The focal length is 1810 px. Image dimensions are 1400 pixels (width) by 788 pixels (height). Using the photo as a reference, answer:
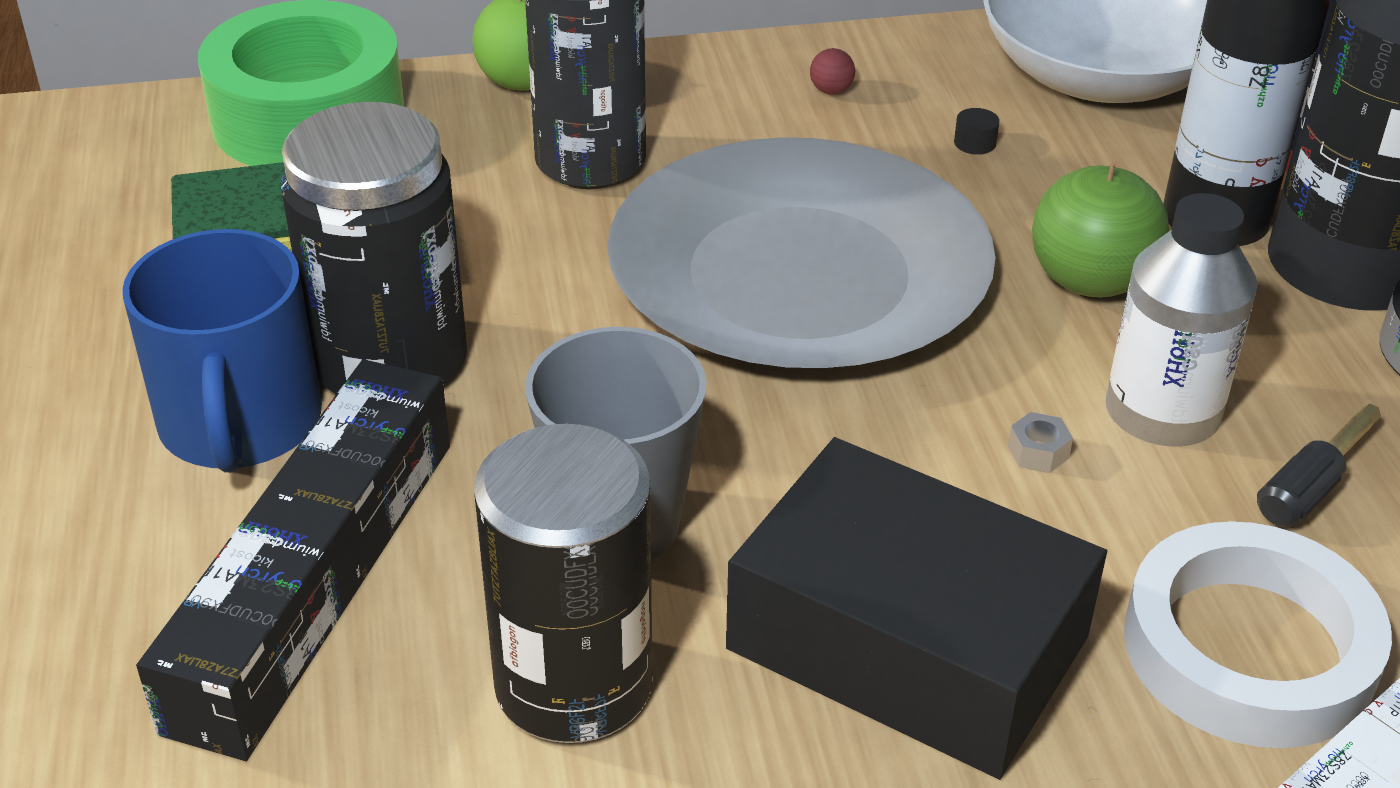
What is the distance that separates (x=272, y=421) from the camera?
848 mm

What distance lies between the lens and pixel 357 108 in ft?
2.789

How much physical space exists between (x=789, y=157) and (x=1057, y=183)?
0.162 meters

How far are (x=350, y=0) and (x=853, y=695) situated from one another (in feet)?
2.750

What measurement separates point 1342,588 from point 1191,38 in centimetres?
47.8

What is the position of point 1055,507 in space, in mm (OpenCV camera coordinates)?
(166, 53, 841)

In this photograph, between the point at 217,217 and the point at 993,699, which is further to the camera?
the point at 217,217

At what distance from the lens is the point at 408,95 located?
1.107 metres

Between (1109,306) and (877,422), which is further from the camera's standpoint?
(1109,306)

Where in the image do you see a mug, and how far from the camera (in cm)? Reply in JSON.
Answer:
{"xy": [228, 362], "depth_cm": 81.5}

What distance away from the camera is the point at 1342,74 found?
2.921ft

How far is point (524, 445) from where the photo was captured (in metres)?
0.690

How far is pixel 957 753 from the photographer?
2.386 feet

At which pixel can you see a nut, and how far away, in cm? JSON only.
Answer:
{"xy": [1044, 433], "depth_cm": 87.1}

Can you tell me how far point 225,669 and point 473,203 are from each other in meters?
0.388

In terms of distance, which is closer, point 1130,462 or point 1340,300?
point 1130,462

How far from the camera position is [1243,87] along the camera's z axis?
0.932 meters

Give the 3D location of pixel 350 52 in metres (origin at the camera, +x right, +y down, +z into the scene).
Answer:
(-0.211, -0.206, 1.090)

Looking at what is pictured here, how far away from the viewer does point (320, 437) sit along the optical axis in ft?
2.642
